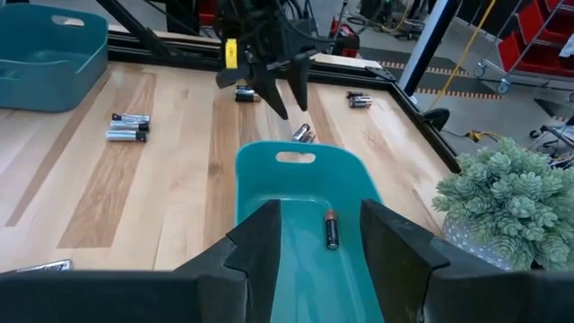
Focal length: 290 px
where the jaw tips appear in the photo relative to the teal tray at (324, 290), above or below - above
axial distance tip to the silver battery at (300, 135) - 0.365m
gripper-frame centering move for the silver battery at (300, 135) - right 0.004m and down 0.069m
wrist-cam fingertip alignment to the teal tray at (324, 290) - right 0.023m and down 0.166m
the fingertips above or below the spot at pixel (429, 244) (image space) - above
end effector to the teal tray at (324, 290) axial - 0.132m
